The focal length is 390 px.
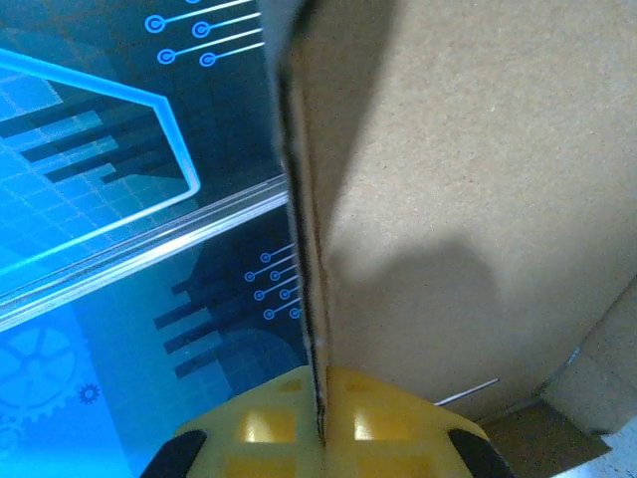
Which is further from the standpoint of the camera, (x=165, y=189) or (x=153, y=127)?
(x=165, y=189)

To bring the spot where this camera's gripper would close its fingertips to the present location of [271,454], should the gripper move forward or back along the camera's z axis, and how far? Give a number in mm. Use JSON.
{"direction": "back", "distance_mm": 34}

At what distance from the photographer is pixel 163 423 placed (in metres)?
0.586

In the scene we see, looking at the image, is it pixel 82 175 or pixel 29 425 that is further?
pixel 29 425

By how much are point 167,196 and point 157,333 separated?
0.222m

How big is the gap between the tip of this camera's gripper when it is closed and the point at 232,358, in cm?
57.4

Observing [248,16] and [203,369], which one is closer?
[248,16]

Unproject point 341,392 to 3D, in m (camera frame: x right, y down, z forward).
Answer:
(0.004, 0.029, 0.076)

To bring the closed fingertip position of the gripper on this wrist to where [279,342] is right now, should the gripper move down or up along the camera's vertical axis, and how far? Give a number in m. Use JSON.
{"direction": "down", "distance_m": 0.129}

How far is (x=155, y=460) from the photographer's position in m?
0.056

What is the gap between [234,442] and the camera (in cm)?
6.1

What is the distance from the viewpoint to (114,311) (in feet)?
2.078

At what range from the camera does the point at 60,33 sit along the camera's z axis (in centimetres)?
31.0

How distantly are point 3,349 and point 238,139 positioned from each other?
1.602 ft

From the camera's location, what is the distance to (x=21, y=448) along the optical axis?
55.6 centimetres

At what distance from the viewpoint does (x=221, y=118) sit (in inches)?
19.33

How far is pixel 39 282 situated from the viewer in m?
0.606

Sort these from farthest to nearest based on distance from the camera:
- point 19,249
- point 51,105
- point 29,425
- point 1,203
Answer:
point 29,425 > point 19,249 > point 1,203 > point 51,105

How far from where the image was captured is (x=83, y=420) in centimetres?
57.6

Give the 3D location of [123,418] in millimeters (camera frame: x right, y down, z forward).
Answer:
(-296, 265, 583)

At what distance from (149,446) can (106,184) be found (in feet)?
1.267

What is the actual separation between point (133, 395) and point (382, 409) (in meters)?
0.636

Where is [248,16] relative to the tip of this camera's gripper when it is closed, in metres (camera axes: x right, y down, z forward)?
(-0.071, -0.256, 0.285)

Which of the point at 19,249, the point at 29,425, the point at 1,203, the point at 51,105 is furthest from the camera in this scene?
the point at 29,425

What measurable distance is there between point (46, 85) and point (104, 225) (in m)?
0.267

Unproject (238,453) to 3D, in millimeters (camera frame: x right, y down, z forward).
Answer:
(-12, 32, 59)

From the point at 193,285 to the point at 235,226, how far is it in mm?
125
